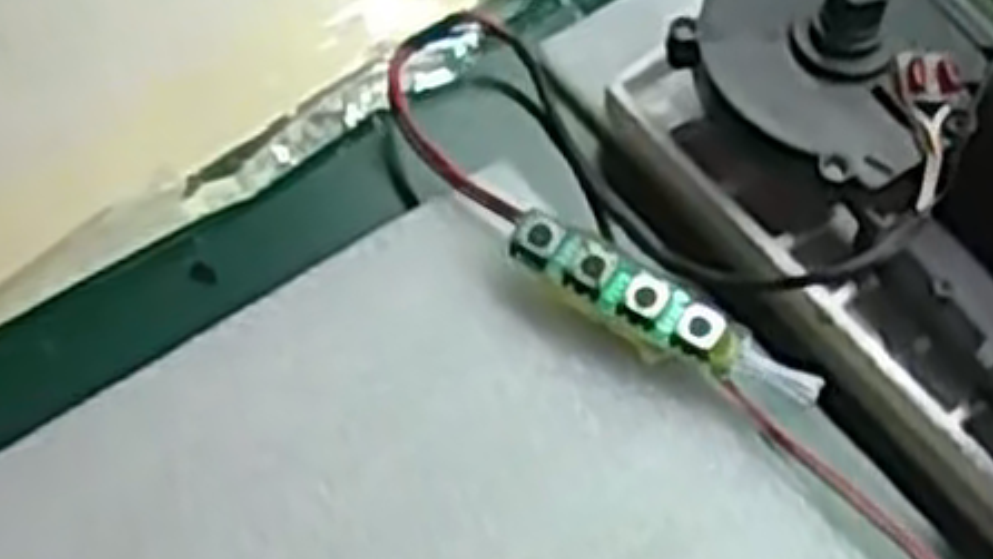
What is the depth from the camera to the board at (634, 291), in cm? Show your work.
Edge pixels: (510, 226), (732, 357)
Actual size across the line of sight ≈ 6.8 cm
Apparent size = √((732 - 510)² + (357 - 226)²) = 258 px
Focal length ≈ 1770 px
Depth = focal length · actual size / apparent size = 1770 · 6.8 / 258 = 46.7 cm
